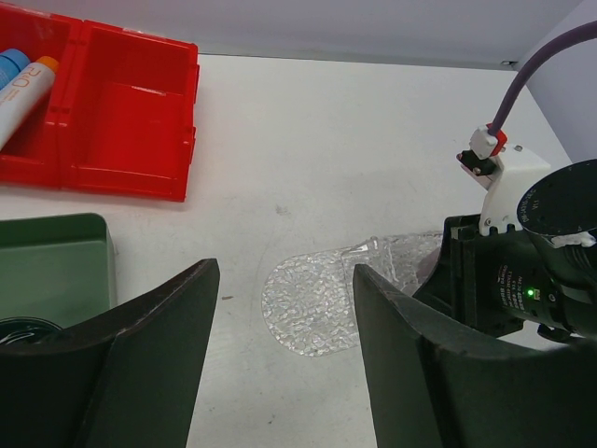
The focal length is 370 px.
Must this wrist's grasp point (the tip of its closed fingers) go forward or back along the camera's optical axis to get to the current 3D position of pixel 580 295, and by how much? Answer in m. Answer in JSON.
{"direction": "forward", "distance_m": 0.055}

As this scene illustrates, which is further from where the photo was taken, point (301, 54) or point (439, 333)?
point (301, 54)

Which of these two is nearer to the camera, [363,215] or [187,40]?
[363,215]

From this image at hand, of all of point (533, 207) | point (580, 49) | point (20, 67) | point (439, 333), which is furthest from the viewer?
point (580, 49)

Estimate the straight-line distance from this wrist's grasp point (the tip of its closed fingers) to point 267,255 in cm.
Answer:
28.5

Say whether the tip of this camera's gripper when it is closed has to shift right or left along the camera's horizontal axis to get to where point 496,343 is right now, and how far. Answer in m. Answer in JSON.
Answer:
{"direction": "right", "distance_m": 0.045}

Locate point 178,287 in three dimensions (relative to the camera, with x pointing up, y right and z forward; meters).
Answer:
(-0.018, -0.035, 0.110)

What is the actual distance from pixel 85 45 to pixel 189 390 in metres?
0.399

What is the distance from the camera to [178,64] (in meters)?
0.437

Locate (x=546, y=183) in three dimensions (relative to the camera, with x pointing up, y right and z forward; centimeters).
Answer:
(2.4, 13.3, 19.3)

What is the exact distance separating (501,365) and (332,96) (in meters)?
0.576

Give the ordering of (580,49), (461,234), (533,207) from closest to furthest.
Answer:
(533,207)
(461,234)
(580,49)

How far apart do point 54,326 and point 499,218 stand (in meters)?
0.340

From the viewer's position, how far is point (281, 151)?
1.635ft

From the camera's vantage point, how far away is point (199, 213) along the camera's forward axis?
1.399ft

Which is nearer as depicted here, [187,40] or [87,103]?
[87,103]

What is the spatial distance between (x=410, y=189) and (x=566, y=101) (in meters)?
0.468

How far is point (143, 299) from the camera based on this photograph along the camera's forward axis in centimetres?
10.1

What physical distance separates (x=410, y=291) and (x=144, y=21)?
1.685 feet

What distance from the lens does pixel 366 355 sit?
0.122m

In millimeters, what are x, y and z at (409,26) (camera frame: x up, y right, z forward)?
(355, 200, 641)

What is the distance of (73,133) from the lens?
0.349 m

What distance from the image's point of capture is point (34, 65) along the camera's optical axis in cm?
39.6

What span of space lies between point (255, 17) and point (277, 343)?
46.5 centimetres

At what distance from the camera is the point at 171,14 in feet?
1.655

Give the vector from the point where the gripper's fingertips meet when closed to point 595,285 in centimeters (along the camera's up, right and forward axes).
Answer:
(-1.3, 16.2, 4.0)

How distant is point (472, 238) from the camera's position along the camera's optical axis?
0.270m
